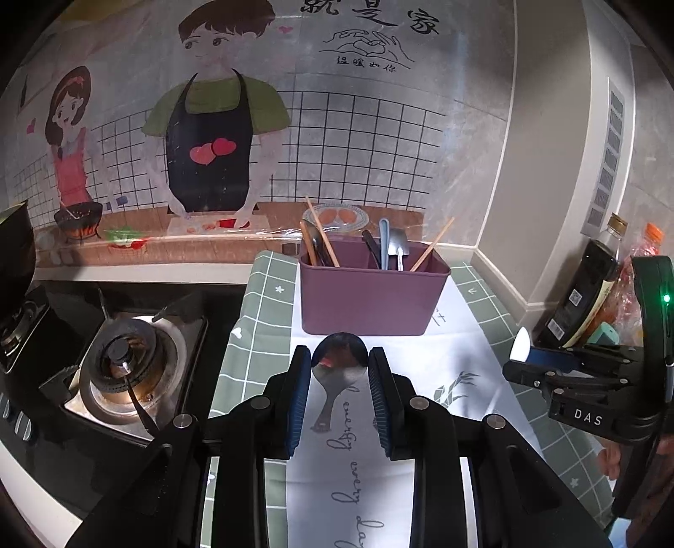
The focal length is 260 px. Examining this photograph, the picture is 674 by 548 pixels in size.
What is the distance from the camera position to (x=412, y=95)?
33.3 cm

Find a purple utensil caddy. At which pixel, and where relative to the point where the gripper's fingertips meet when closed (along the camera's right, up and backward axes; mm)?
(370,295), offset (39, 22, -183)

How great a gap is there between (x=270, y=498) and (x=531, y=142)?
0.614 m

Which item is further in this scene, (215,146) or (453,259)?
(453,259)

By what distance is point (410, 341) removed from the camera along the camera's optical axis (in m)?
0.353

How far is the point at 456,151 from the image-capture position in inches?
15.53

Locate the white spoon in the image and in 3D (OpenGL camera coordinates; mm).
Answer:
(521, 343), at (160, -51, -182)

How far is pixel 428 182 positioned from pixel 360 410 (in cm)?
39.3

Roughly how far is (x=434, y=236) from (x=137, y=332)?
0.539 meters

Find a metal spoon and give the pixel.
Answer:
(339, 358)

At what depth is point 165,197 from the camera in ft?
1.272

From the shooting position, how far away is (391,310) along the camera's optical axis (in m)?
0.330

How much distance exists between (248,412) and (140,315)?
1.231 ft

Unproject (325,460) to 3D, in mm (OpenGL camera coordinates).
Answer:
(-12, -169, -209)

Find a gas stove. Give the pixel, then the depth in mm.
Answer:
(127, 362), 222 mm

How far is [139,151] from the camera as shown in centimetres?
32.3

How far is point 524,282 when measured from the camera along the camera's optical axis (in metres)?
0.374

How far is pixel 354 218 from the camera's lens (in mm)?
461

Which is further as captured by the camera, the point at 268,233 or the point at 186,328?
the point at 268,233

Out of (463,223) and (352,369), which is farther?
(463,223)

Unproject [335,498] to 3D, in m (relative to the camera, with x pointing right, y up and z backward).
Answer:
(-0.002, -0.192, -0.176)
